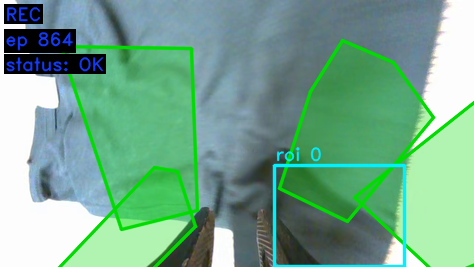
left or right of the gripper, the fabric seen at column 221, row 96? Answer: Left.
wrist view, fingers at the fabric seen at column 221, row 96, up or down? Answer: Up.
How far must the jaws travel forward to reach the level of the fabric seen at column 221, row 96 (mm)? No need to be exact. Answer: Roughly 132 millimetres.
